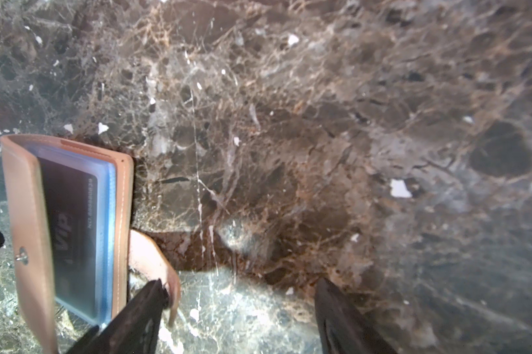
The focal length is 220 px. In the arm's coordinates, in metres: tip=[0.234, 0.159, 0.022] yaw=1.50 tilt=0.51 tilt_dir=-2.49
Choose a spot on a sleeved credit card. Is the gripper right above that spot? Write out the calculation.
Sleeved credit card: at (74, 235)
Where the gripper would land: (247, 273)
Gap right in the image ≈ -0.097 m
Gap up in the image ≈ 0.010 m
Image right, in the arm's axes = (cos(yaw), sin(yaw)) = (cos(1.50), sin(1.50)) = (0.071, 0.997)
Image up, in the arm's axes = (-sin(yaw), cos(yaw)) = (-0.997, 0.071)
Move = gap right * image right + gap up * image up = -0.097 * (0.071, 0.997) + 0.010 * (-0.997, 0.071) = (-0.017, -0.096) m
New position = tip + move = (0.234, 0.159) + (-0.017, -0.096) = (0.217, 0.063) m
Distance to move = sqrt((-0.017)^2 + (-0.096)^2) = 0.097 m
Lined up (within 0.02 m)? 0.097 >= 0.02, so no
